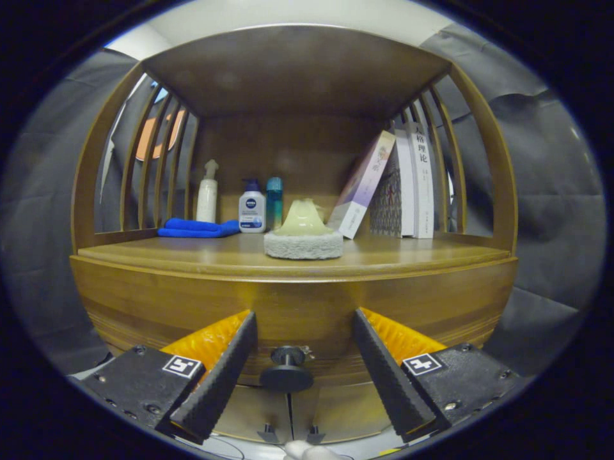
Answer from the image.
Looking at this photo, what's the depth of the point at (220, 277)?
13.9 centimetres
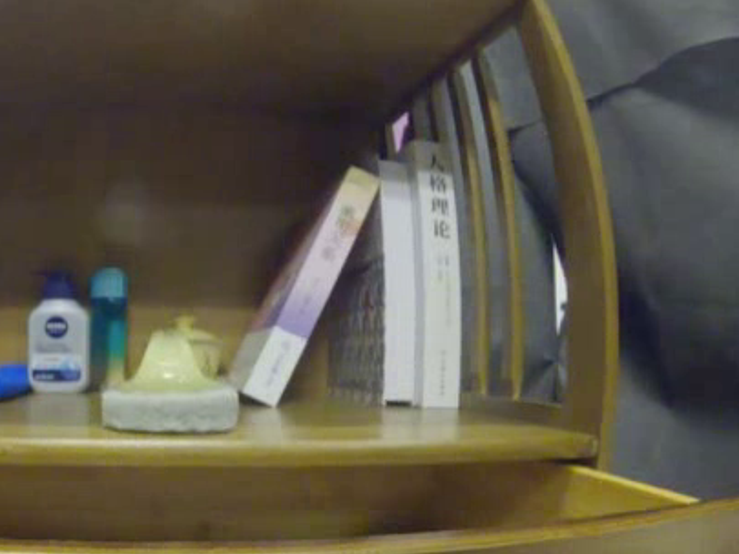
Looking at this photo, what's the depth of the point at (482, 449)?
30.2 centimetres
